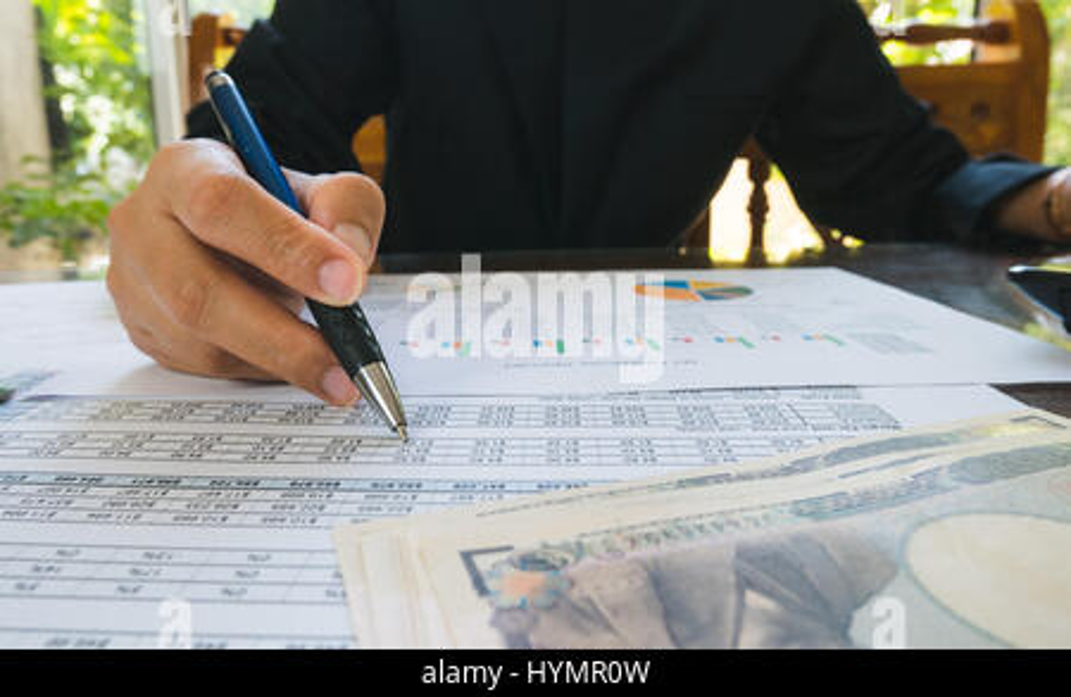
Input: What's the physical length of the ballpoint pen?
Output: 0.130 m
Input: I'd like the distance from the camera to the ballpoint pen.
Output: 0.291 m
